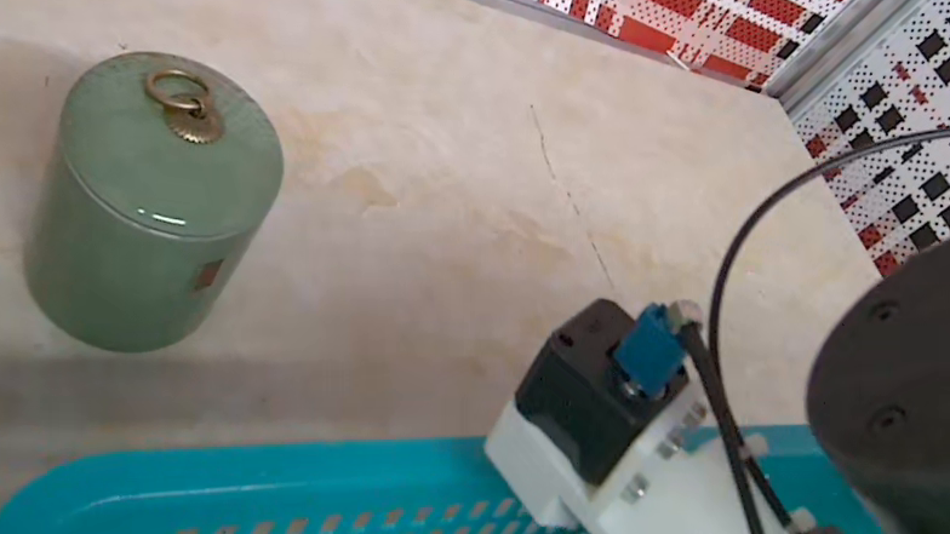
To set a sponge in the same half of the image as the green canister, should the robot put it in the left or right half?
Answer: Left
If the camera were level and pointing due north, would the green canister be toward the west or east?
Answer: West
